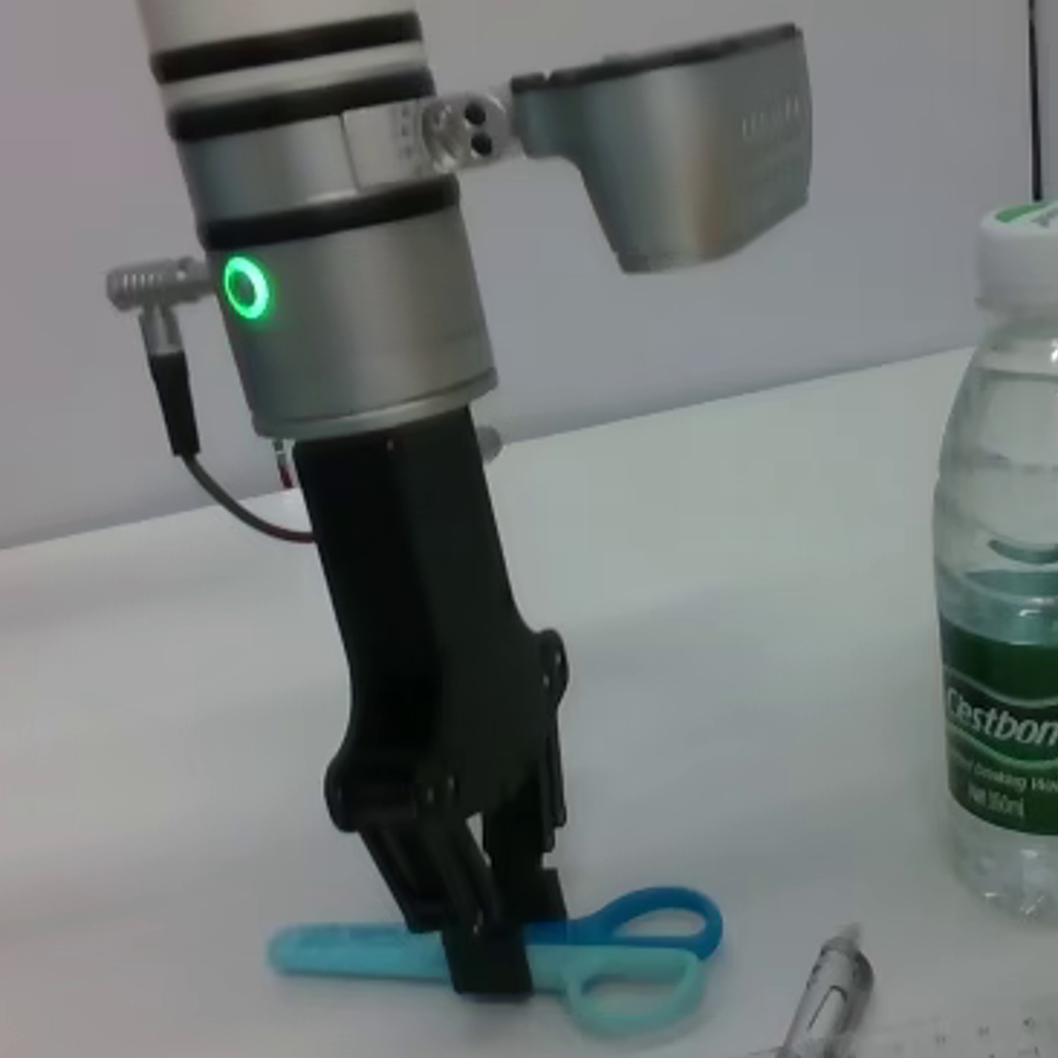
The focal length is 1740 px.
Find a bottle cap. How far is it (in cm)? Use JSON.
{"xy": [1044, 252], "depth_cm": 39.2}
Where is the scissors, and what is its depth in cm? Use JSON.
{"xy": [582, 952], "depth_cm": 44.7}
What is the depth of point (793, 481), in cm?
77.4
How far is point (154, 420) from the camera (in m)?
0.799
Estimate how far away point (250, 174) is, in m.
0.350
